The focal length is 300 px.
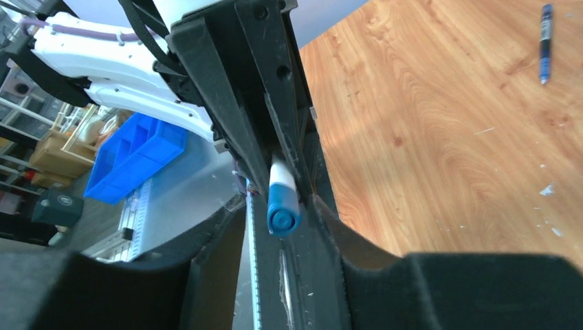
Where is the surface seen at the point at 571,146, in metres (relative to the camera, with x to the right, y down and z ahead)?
(0.292, -0.018, 0.302)

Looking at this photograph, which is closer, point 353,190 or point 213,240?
point 213,240

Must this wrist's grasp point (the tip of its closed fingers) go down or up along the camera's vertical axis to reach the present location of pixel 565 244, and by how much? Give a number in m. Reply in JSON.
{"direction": "down", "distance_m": 0.056}

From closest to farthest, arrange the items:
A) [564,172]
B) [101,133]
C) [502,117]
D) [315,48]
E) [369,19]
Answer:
[564,172] → [502,117] → [369,19] → [315,48] → [101,133]

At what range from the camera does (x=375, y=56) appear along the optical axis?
1.705ft

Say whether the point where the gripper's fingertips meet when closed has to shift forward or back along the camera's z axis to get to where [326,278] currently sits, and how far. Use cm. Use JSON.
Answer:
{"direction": "back", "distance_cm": 7.4}

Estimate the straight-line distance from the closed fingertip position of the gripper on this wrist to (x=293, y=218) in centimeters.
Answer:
4.6

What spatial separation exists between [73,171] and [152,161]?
3.55m

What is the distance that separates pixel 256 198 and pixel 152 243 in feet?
1.01

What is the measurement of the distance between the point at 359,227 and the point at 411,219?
68 mm

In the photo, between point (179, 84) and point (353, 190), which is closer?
point (179, 84)

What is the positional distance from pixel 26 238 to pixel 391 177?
3894 mm

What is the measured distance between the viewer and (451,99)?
0.40m

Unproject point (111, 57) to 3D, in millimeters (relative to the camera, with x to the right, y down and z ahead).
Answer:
(-199, -119, 328)

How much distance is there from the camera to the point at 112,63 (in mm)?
337

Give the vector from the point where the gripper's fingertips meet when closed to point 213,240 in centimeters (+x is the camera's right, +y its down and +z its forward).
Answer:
(-1.6, 0.3, -6.1)

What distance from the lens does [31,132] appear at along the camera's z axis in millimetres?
3682

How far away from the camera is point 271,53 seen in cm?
16.1

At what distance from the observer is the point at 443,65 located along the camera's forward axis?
1.416 feet

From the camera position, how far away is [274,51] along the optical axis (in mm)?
161

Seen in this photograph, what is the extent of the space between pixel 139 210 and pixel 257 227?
434 millimetres

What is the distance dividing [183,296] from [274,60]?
13.1 cm

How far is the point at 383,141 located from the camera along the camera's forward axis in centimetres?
43.6

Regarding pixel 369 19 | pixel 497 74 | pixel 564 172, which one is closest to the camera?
pixel 564 172

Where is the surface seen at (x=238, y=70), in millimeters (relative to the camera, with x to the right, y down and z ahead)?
(-31, -57, 180)

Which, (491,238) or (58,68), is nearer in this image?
(491,238)

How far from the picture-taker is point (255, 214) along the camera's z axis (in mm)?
518
